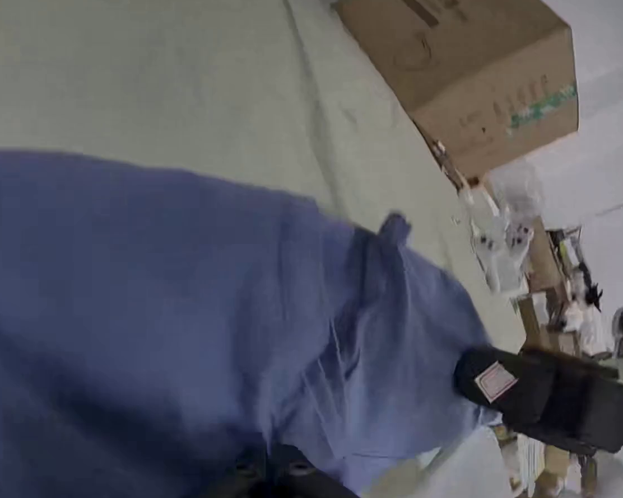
**Check: the surface at column 106, row 297 nearer than 15cm to camera?**
yes

**Check: the surface at column 16, row 294 nearer than 14cm to camera?**
yes

**Check: the surface at column 54, row 255 nearer than 20cm to camera?**
yes

